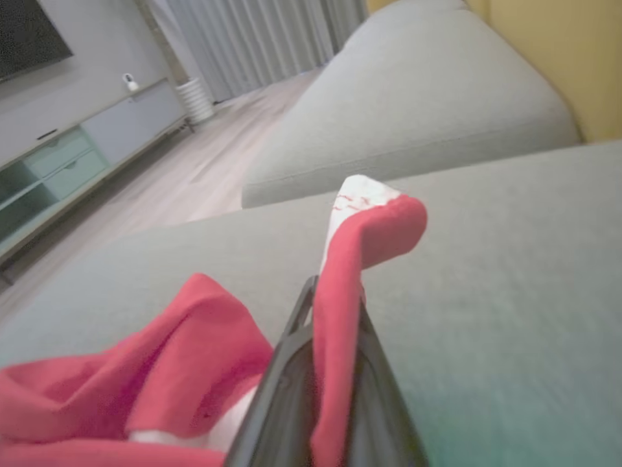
Which has the larger depth value, the point at 564,59 or the TV cabinet at 41,175?
The TV cabinet at 41,175.
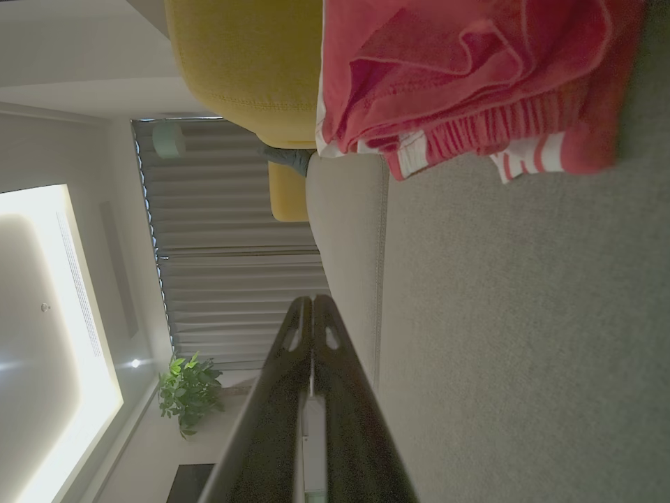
Which has the larger depth value, the garment at 463,77 or the point at 314,277?
The point at 314,277.
